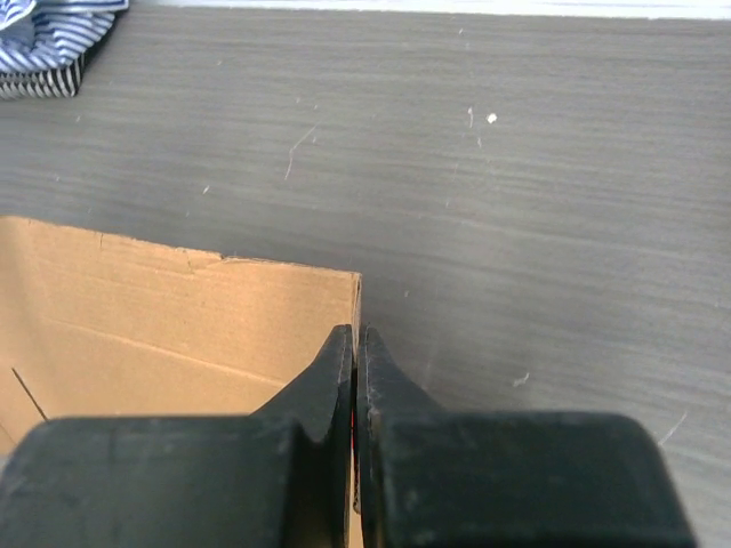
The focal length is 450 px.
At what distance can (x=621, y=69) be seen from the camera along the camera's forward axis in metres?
0.351

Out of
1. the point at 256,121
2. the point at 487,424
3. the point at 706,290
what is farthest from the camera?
the point at 256,121

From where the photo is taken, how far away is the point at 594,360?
0.982ft

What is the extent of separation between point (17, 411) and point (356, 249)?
0.256 meters

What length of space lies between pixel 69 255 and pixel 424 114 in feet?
0.945

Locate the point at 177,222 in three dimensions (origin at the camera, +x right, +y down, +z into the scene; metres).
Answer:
(-0.169, -0.053, 0.415)

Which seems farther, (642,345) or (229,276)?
(642,345)

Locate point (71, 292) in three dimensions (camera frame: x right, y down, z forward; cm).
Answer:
(-14.8, 0.7, 22.8)

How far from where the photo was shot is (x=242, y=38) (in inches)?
18.11

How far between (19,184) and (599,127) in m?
0.569

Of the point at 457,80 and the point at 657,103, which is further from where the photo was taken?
the point at 457,80

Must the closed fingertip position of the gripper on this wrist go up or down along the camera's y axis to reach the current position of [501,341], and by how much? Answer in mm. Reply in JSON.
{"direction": "down", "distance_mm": 27}

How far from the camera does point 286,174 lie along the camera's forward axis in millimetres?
400

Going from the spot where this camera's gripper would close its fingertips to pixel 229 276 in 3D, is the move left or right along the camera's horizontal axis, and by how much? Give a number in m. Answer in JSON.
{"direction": "left", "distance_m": 0.053}

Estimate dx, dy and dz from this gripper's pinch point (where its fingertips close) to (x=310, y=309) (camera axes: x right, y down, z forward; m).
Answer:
(-0.018, -0.005, 0.032)

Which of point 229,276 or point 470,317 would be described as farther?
point 470,317

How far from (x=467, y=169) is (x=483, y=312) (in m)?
0.117

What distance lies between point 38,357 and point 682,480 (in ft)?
1.285

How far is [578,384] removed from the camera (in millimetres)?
298

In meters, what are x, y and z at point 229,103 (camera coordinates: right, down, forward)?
(-0.129, -0.174, 0.440)

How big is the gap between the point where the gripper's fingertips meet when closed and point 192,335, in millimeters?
96

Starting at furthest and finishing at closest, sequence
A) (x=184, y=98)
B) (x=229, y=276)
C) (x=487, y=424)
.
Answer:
1. (x=184, y=98)
2. (x=229, y=276)
3. (x=487, y=424)

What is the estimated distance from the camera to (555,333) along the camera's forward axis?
31.0 cm

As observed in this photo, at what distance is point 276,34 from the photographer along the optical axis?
17.69 inches

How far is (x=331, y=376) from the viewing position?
9.8 centimetres

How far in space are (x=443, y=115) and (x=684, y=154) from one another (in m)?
0.181

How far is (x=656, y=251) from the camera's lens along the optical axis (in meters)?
0.309
